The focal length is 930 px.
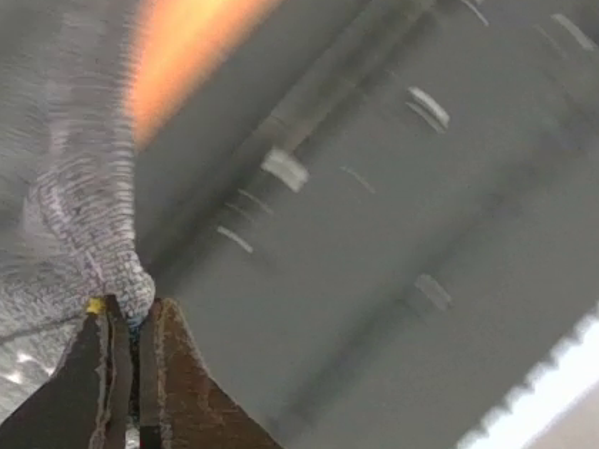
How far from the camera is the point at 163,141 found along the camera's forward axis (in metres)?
0.256

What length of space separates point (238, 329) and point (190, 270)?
0.084ft

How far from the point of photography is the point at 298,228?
0.914ft

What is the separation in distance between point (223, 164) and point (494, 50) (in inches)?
3.32

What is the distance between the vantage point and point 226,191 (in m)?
0.268

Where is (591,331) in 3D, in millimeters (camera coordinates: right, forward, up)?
(92, 320, -34)

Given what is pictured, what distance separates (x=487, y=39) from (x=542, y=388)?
4.69 inches

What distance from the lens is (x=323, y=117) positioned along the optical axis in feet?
0.885

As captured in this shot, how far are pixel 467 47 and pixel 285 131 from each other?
5.7cm

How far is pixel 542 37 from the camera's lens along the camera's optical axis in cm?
28.0

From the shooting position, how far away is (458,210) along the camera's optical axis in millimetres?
291

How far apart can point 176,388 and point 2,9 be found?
155mm

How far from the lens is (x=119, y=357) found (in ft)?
0.368

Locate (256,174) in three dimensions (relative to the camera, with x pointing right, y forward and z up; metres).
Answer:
(-0.014, 0.270, 0.014)

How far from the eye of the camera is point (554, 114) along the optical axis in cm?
28.9

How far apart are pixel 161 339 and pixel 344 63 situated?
0.529 feet

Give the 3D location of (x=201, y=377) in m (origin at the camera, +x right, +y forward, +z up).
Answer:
(-0.012, 0.107, -0.018)

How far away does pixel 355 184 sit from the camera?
28.0cm
